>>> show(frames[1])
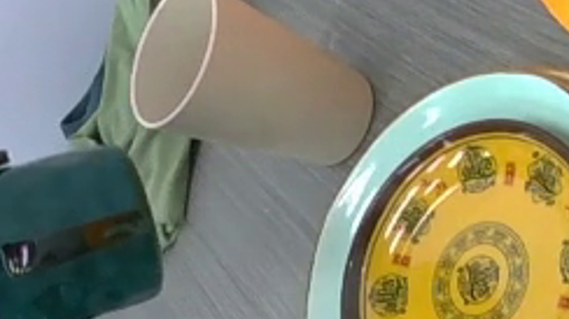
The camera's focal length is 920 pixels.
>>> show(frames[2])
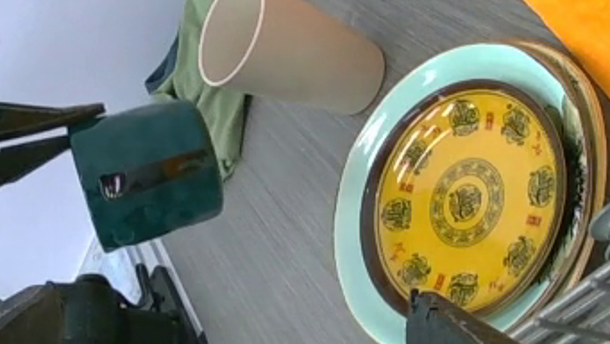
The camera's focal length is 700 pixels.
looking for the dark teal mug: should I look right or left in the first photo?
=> left
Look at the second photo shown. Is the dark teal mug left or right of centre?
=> left
